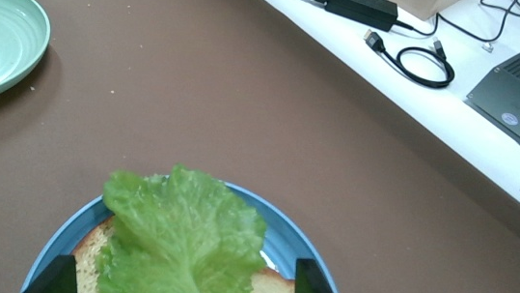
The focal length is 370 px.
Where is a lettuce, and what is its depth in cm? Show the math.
Pixel: (179, 259)
Opposite edges: (97, 259), (263, 266)
Size in the image = √((263 - 97)² + (266 - 259)²) = 166 px
Real size ≈ 10.3 cm
Distance = focal length × real size / size in the image = 370 × 10.3 / 166 = 23.0 cm
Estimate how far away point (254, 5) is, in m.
0.537
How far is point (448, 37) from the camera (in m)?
0.610
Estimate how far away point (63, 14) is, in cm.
42.9
